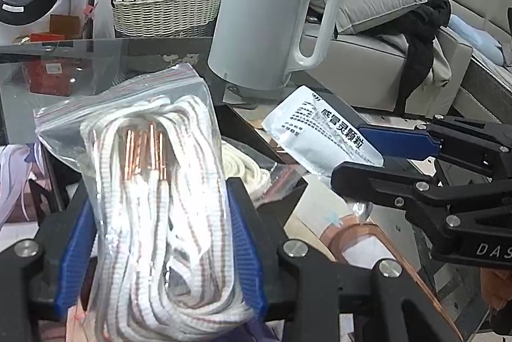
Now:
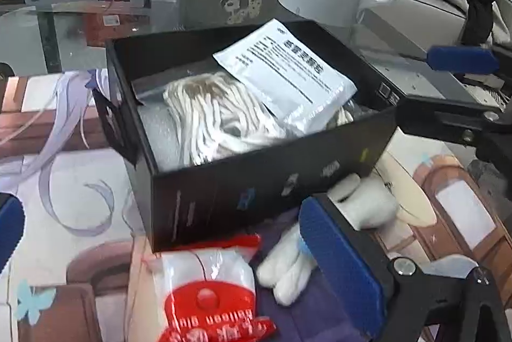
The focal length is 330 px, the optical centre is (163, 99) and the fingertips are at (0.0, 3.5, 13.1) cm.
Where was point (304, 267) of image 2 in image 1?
[206, 322]
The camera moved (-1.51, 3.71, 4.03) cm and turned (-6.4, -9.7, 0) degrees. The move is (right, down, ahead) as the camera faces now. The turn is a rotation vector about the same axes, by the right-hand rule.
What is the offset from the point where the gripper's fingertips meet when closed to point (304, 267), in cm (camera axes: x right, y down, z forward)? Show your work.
Match in image 1: (206, 322)
Lens distortion: too large to triangulate
Depth by eye ~ 15.0 cm
Right of the camera ~ 7.6 cm
Down from the camera ~ 9.0 cm
From the fingertips = (right, down, depth) - fingertips = (7.6, 9.0, 15.0) - (0.0, 3.5, 13.1) = (7.6, 5.5, 1.9) cm
Is that point where the fingertips would close? no
